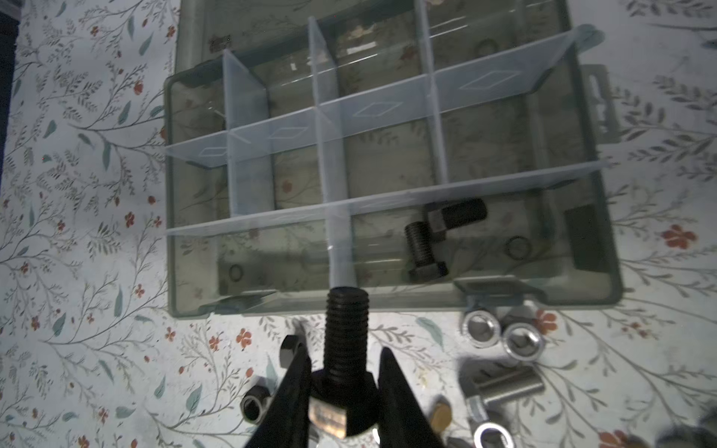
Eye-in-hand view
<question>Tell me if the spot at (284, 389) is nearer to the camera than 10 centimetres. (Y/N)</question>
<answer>Y</answer>
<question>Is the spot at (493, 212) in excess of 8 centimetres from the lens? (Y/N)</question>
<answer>Y</answer>
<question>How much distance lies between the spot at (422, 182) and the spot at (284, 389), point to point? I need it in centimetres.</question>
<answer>Roughly 16.7 centimetres</answer>
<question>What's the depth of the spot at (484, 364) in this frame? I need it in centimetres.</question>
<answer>Roughly 18.0 centimetres</answer>
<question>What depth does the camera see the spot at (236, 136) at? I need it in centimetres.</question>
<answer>Roughly 19.3 centimetres</answer>
